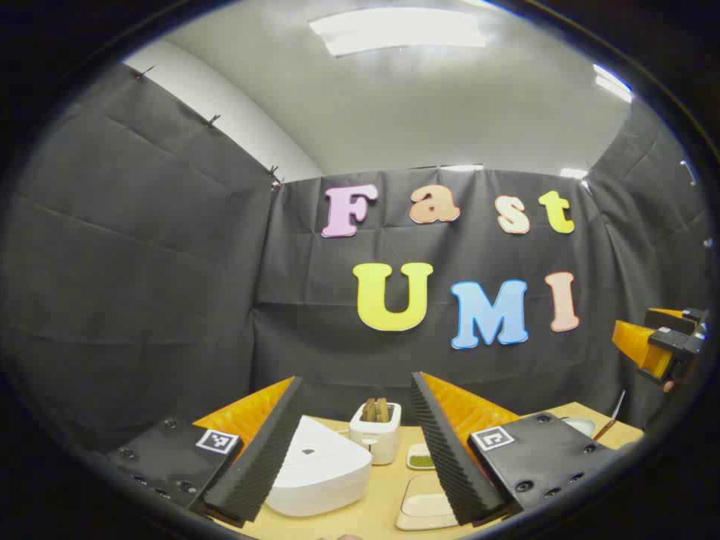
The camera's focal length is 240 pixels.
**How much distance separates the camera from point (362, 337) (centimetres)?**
Its depth is about 98.4 cm.

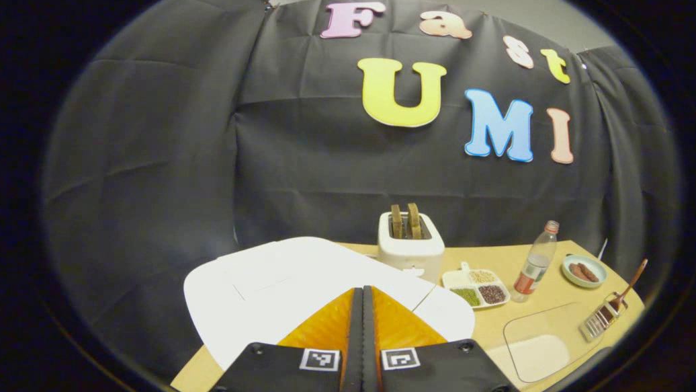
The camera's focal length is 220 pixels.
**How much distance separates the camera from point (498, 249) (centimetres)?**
Its depth is about 62.4 cm.

